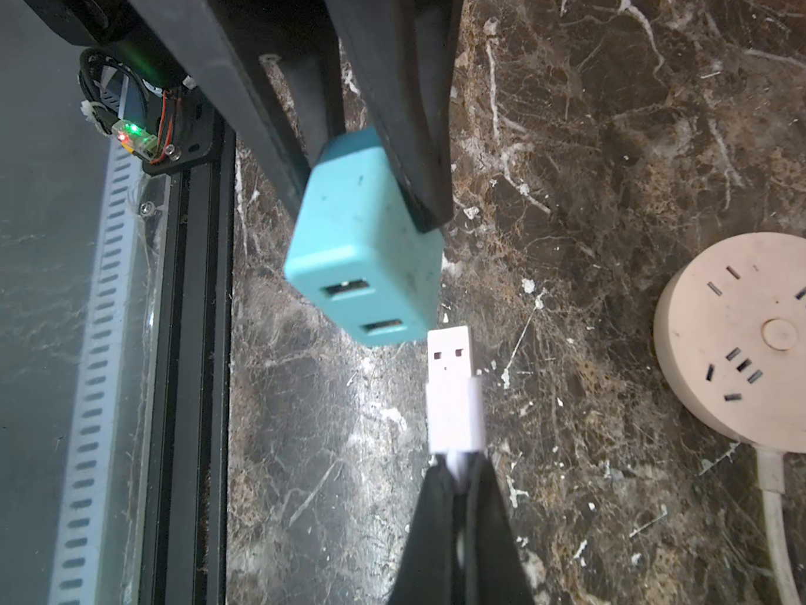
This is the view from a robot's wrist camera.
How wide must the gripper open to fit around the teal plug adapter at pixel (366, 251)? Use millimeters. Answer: Around 32 millimeters, I'd say.
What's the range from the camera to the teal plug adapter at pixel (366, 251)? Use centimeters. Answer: I'd estimate 8.6 centimeters.
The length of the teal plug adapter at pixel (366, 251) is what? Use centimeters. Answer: About 5.0 centimeters, I think.
